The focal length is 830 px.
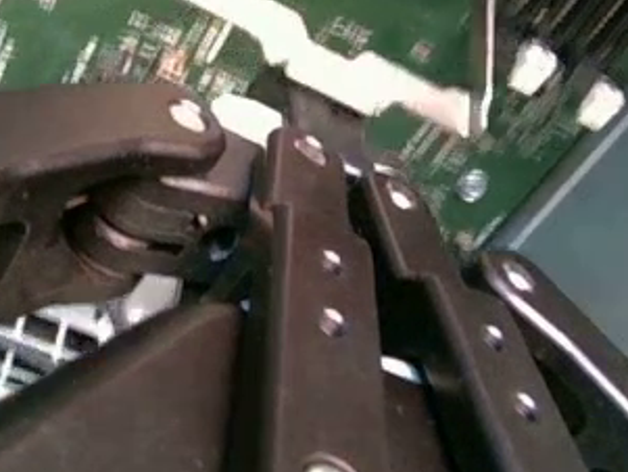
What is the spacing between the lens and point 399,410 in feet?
0.299

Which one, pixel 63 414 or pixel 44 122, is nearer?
pixel 63 414

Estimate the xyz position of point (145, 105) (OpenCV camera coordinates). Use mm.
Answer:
(-23, -17, 108)

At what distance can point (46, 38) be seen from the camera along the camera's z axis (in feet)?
0.633

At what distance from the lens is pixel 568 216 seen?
220mm

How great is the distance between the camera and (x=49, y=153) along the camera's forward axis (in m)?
0.089

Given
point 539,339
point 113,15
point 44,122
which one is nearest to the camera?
point 44,122

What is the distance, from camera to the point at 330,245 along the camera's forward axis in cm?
9.9

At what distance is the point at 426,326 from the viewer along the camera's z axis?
0.100 metres

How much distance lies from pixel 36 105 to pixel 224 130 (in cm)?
3.5

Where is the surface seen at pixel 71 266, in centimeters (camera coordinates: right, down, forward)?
(-3.2, 0.4, 10.6)

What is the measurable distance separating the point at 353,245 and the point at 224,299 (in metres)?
0.017

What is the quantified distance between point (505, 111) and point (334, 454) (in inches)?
6.37

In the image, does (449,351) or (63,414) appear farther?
(449,351)

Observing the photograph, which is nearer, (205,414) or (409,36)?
(205,414)

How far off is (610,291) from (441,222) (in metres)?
0.053

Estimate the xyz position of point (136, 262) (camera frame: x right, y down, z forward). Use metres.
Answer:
(-0.024, 0.003, 0.109)

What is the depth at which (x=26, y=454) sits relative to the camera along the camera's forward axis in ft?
0.203

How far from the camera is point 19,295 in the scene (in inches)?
3.89

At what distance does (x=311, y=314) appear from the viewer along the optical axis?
85 millimetres

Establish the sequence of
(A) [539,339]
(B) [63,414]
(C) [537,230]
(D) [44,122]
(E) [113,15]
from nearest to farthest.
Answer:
(B) [63,414]
(D) [44,122]
(A) [539,339]
(E) [113,15]
(C) [537,230]

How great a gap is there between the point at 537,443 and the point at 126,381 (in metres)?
0.041
